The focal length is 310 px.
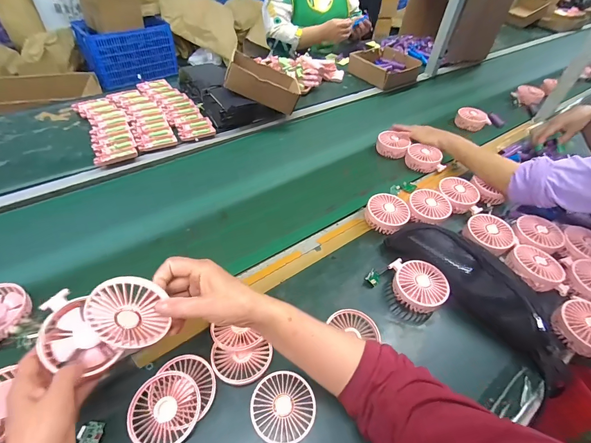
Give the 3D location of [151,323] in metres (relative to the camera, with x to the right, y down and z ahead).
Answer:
(-0.161, 0.114, 0.343)

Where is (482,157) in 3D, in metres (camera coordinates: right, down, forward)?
(0.452, -0.153, 0.741)

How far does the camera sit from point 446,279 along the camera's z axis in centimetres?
53.6

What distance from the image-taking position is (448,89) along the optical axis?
1238mm

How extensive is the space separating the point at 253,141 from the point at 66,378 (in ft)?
2.18

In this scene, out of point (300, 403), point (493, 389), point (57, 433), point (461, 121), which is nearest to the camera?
point (57, 433)

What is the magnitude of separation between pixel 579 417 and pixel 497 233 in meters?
0.58

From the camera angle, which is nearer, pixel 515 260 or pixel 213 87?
pixel 515 260

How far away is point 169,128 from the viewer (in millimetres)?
850

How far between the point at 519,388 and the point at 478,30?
139.9 cm

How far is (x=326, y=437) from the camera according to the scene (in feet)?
1.34

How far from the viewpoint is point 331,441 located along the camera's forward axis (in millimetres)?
407

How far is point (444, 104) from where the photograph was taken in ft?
4.15

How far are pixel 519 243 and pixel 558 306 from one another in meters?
0.12

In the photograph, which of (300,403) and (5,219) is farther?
(5,219)

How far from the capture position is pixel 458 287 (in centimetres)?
53.2

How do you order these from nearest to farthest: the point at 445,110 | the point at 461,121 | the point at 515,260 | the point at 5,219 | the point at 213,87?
the point at 515,260
the point at 5,219
the point at 213,87
the point at 461,121
the point at 445,110

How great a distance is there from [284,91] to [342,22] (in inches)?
23.47

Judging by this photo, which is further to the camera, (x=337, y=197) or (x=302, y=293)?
(x=337, y=197)

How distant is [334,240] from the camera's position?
2.027ft

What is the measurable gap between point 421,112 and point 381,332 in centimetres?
109.8

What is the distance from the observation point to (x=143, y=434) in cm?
38.7

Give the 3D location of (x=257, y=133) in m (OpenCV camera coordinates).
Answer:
(-0.110, -0.254, 0.887)
